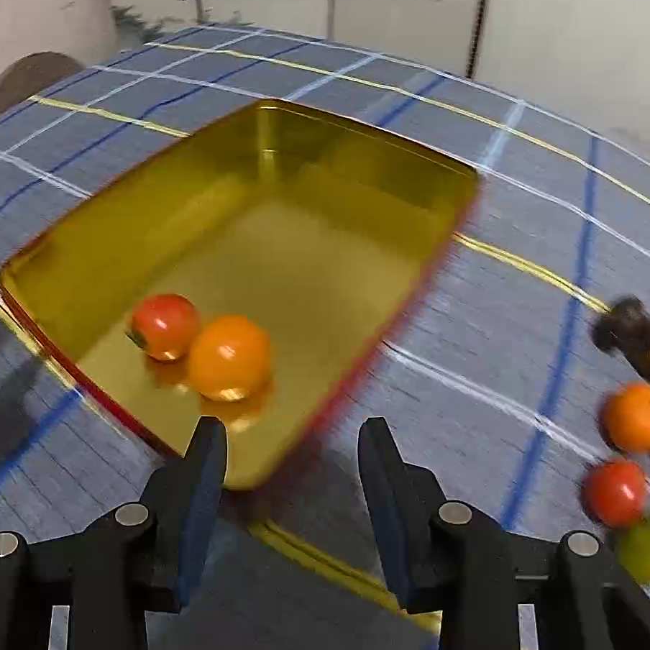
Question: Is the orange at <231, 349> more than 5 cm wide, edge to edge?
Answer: no

